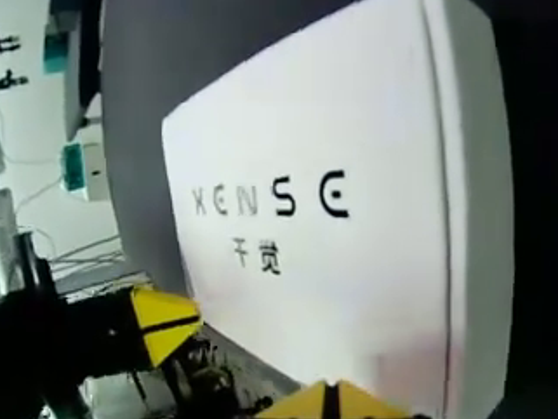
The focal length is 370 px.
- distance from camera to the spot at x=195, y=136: 7.5 inches
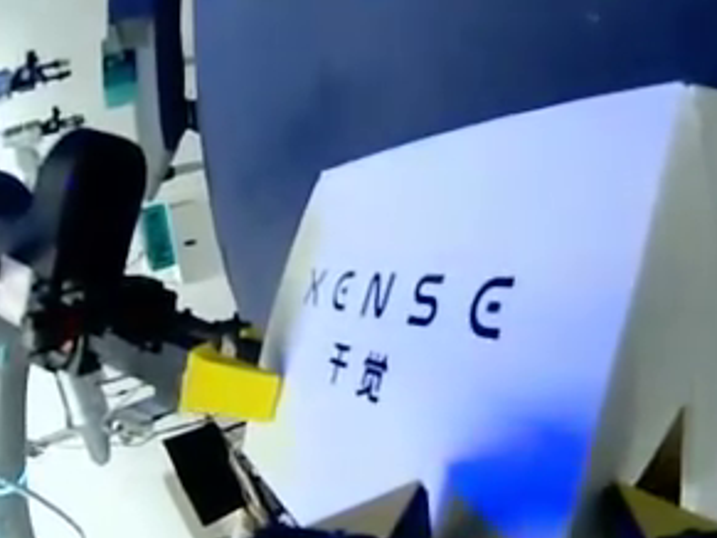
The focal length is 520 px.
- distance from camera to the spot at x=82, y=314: 8.3 inches
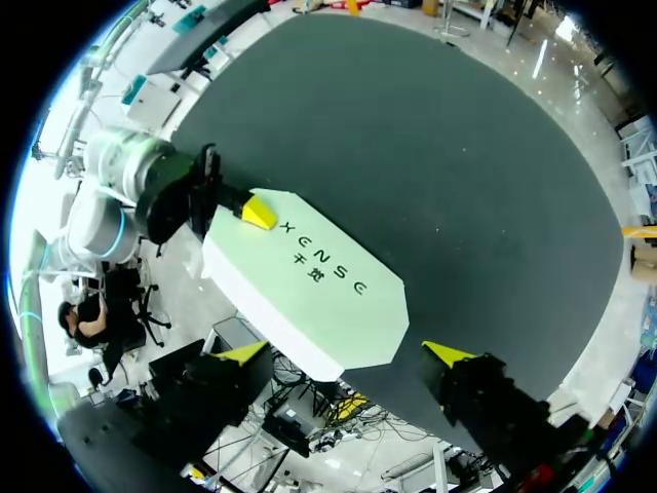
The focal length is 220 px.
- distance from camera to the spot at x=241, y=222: 8.6 inches
